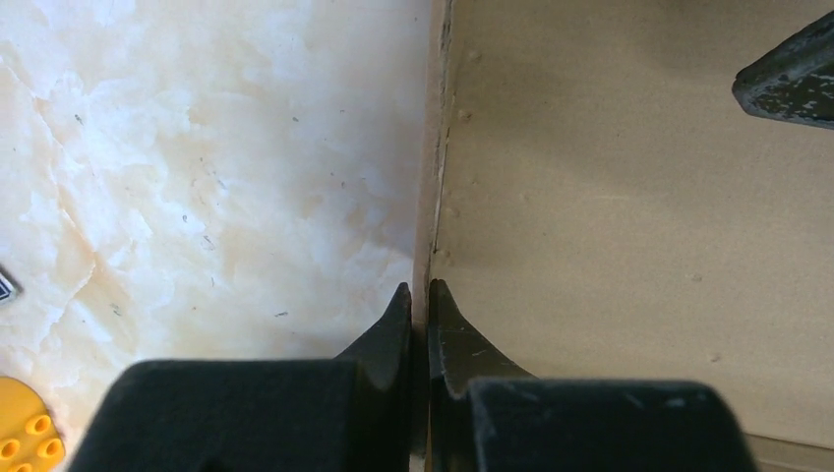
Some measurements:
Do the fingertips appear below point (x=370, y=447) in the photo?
no
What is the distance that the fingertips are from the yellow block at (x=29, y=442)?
around 23.5 cm
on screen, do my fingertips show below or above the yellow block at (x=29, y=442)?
above
